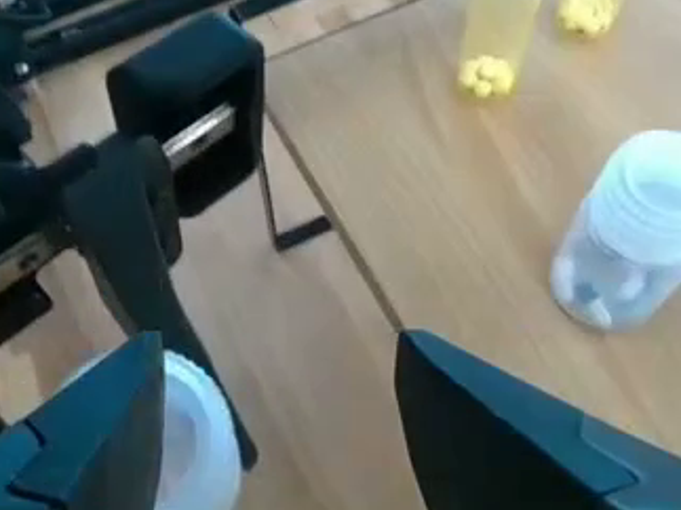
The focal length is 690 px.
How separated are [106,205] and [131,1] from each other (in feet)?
1.330

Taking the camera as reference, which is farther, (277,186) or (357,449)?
(277,186)

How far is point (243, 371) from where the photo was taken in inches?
14.83

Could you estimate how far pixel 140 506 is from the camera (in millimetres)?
84

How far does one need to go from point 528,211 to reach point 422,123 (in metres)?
0.053

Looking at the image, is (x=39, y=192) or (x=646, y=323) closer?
(x=39, y=192)

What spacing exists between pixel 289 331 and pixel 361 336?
4.0 centimetres

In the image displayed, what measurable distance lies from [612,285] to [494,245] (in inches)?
1.74

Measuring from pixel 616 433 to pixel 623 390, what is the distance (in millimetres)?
159

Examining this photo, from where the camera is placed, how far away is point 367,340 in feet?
1.270

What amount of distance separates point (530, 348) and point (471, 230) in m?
0.046

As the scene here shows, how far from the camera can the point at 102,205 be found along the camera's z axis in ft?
0.524

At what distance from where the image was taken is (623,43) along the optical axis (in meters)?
0.295

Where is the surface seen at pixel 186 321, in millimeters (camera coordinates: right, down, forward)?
(-36, 16, 157)

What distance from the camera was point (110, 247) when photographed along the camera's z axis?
0.514ft

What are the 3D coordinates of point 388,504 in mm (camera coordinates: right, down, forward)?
(22, 122, 345)

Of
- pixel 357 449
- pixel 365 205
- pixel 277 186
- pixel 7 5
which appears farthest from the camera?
pixel 7 5

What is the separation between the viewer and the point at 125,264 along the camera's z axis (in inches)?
6.16

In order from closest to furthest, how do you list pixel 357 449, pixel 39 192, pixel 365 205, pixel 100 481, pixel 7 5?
1. pixel 100 481
2. pixel 39 192
3. pixel 365 205
4. pixel 357 449
5. pixel 7 5

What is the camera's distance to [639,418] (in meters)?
0.220

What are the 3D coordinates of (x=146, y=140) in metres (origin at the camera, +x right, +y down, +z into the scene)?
(-0.050, -0.030, 0.170)

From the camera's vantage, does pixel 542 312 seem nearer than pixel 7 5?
Yes

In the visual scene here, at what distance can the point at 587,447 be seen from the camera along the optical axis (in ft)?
0.238
